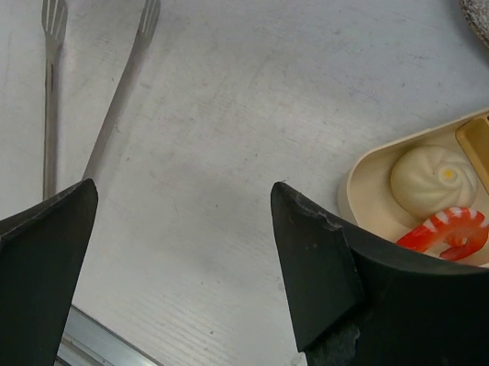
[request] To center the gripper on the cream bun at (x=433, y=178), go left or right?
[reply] Right
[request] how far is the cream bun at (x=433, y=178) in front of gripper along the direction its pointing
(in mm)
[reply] 71mm
